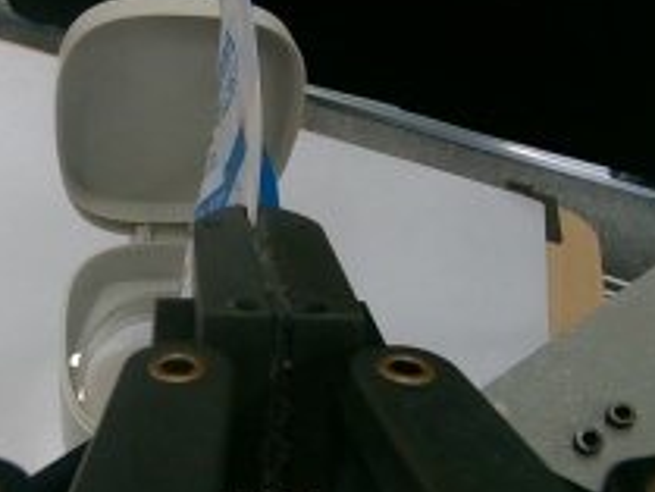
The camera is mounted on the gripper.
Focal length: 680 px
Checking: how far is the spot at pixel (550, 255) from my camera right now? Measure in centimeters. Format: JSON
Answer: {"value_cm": 45.1}
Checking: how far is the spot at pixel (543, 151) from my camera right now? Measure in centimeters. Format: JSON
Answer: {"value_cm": 163.6}
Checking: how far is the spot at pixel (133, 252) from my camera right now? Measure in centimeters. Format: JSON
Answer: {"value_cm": 22.0}
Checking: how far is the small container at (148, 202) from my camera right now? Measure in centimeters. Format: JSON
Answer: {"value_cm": 22.5}
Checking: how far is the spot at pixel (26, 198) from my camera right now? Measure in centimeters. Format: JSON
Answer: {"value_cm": 35.8}
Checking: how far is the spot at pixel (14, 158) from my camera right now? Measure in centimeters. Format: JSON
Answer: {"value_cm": 37.7}
